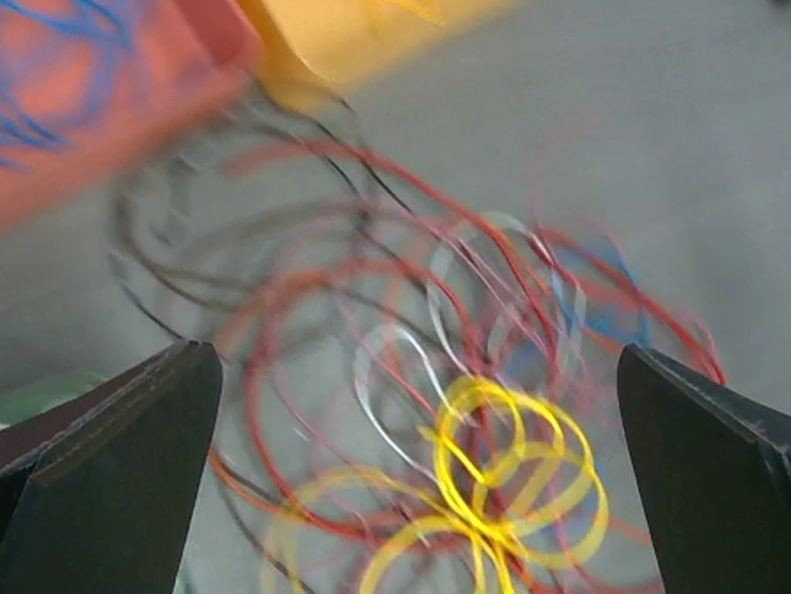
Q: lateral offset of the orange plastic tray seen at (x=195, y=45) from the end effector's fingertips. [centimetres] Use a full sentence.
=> Taken left-right from the claw, the orange plastic tray seen at (x=195, y=45) is located 10.8 cm left.
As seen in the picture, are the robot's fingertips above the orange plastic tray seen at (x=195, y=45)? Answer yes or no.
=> No.
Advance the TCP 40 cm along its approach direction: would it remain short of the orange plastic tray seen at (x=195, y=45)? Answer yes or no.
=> no
